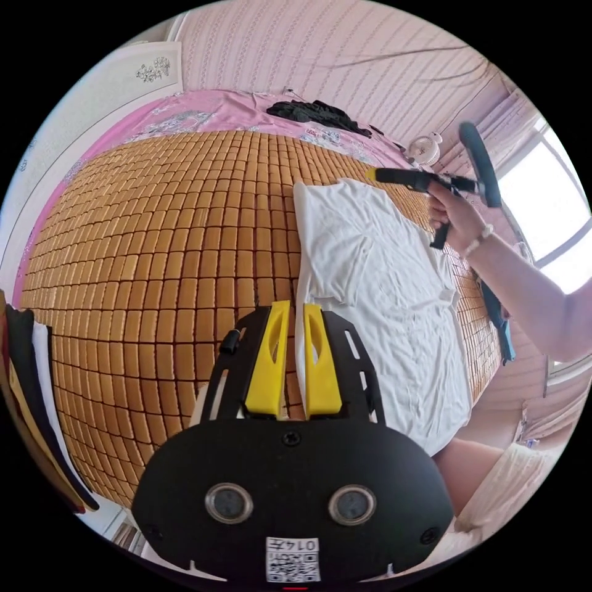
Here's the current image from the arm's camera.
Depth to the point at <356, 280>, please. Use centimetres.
29.0

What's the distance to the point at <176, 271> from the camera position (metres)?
0.208

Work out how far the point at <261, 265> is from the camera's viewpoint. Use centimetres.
24.9

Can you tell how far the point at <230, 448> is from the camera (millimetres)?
41

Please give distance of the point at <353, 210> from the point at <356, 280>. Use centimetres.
18.6

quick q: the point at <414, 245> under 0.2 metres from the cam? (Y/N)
N

